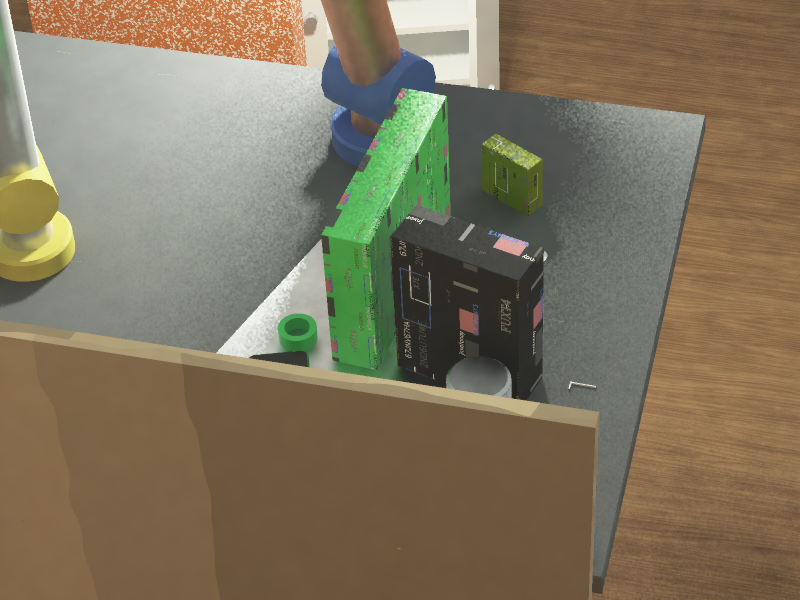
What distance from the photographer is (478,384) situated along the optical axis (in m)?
2.302

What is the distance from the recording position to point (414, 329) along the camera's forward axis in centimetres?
241.9

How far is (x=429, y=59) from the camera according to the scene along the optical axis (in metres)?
4.203

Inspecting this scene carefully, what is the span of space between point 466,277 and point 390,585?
1.349 ft

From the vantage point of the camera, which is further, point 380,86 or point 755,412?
point 755,412

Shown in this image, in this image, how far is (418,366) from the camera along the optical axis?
2461mm

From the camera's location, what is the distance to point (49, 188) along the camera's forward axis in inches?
99.81

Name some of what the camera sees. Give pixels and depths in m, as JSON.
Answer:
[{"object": "box", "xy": [375, 216], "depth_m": 2.366}]

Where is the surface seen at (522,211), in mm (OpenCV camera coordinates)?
(160, -116, 2670)

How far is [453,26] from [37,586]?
2092 millimetres

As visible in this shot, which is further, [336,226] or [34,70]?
[34,70]

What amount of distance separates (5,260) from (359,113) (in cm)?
50.4

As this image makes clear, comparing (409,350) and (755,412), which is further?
(755,412)

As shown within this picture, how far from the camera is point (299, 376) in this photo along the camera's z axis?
6.184 feet

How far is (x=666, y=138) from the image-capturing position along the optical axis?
277.1 cm

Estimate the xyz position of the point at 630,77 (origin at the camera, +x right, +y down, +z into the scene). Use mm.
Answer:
(495, -478, 4379)

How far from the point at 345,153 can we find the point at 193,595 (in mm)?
794

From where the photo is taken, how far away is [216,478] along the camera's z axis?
200.9 cm
